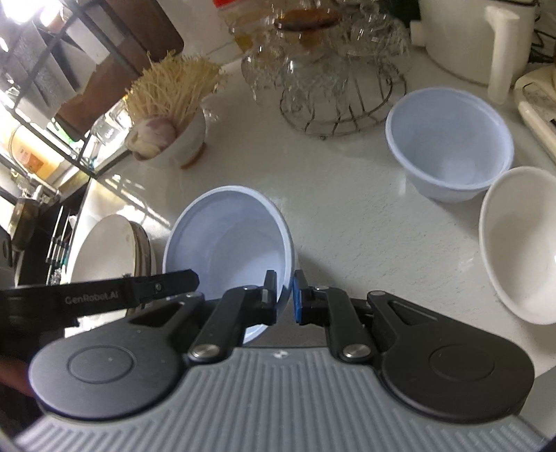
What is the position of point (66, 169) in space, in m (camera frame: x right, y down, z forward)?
(-0.794, -0.165, 0.695)

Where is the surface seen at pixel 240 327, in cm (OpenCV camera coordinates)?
(-1.2, 3.4, 7.2)

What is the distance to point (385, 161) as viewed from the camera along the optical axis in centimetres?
23.8

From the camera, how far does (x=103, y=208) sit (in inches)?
16.63

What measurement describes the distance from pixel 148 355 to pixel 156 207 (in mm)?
334

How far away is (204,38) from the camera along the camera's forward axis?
0.413 meters

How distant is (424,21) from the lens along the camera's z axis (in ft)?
0.743

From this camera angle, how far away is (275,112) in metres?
0.334

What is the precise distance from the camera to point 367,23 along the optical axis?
200 millimetres

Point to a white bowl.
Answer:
[520,243]

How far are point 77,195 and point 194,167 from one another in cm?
52.1

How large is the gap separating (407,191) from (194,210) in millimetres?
184

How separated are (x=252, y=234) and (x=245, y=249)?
0.014 m

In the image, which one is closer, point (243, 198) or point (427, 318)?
point (427, 318)

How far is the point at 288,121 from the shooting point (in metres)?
0.313

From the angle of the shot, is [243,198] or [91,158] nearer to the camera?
[243,198]

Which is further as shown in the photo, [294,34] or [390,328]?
[294,34]

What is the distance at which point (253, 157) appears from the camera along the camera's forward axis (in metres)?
0.309
